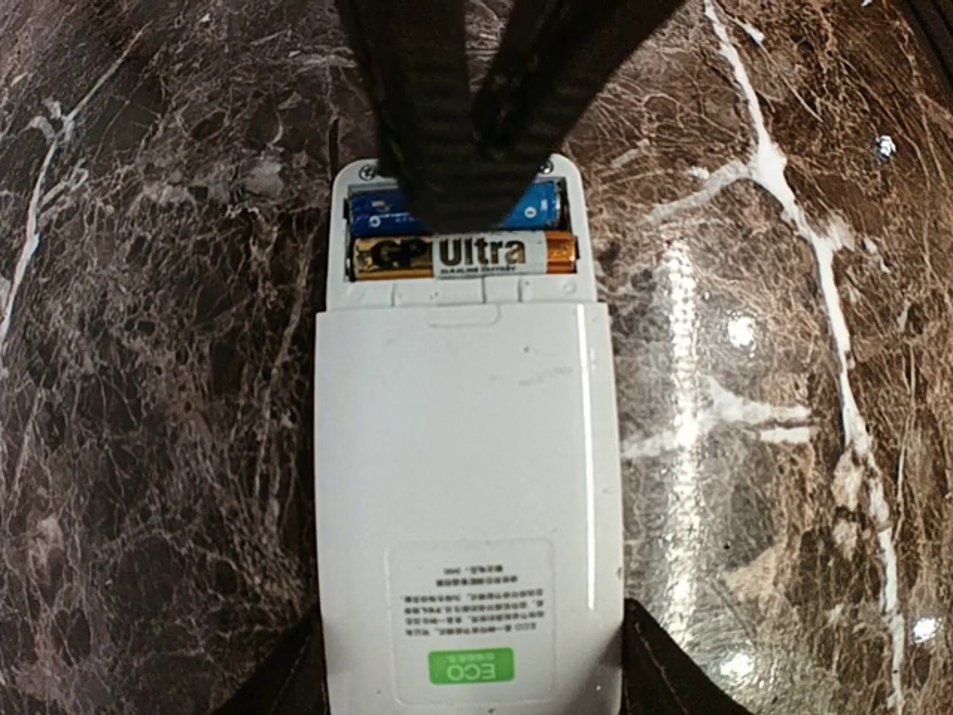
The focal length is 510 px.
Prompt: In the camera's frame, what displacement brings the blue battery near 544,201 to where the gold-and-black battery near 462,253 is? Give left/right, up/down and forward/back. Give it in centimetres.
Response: left by 1.6, down by 1.1, back by 0.2

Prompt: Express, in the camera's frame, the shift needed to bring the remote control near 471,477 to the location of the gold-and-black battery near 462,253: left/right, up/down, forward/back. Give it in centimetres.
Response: left by 0.2, up by 4.0, forward by 1.1

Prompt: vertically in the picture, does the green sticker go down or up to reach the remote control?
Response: up

